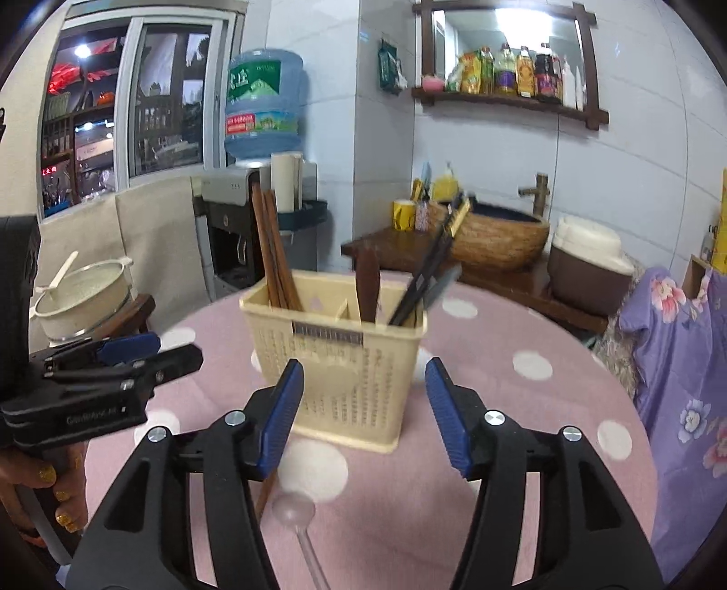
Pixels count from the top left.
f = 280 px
So is point [380, 404] further from the camera than 30 centimeters, would you say?
=> No.
Compute the depth of point [263, 233] in camera coordinates. [centimetres]
=> 23.6
Range to point [451, 103]? [centimetres]
=> 88.7
Depth estimate for point [472, 276], please. [centimetres]
=> 65.8
Find the distance between point [518, 86] and the camera. [centimetres]
=> 65.2
What's the depth to point [365, 312]? [centimetres]
=> 18.3
For this image, determine the depth of point [351, 515]. [centimetres]
=> 18.5
